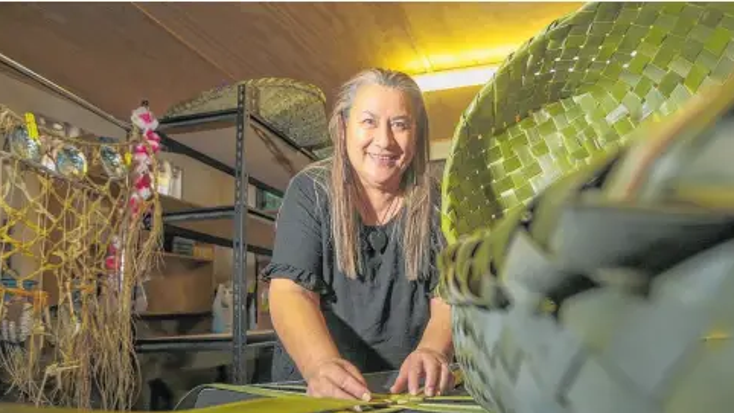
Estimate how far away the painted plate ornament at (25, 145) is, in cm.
132.4
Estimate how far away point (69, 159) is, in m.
1.49
